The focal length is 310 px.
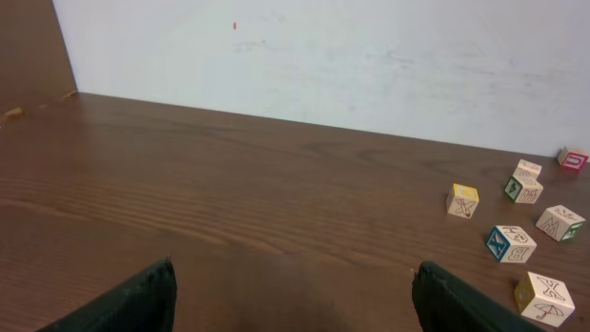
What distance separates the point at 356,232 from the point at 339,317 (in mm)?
114

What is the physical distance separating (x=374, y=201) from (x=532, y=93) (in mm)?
376

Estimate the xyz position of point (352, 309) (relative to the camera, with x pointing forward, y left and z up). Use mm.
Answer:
(275, -51, -128)

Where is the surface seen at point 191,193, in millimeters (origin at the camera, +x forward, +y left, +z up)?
(400, 134, -35)

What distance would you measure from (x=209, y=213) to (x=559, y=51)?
0.603 metres

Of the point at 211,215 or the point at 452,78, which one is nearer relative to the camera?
the point at 211,215

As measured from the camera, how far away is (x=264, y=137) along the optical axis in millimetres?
553

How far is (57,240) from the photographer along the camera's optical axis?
1.033ft

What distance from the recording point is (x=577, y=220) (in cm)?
36.5

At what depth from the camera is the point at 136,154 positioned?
47.3 cm

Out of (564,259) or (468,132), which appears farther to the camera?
(468,132)

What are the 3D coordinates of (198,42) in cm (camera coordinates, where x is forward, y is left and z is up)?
(58.1, 18.1, 23.2)

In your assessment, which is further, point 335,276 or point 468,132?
point 468,132

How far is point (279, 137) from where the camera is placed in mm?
558

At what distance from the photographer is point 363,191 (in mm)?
436

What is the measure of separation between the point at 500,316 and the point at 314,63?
0.551m

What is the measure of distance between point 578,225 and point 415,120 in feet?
0.974

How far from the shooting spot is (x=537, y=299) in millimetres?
266

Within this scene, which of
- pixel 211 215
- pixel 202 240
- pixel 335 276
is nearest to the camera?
pixel 335 276

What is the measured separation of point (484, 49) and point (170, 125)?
1.849ft

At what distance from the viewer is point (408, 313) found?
10.84 inches

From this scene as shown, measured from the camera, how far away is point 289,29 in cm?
54.6

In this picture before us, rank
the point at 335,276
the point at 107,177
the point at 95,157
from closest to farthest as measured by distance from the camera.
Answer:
the point at 335,276, the point at 107,177, the point at 95,157
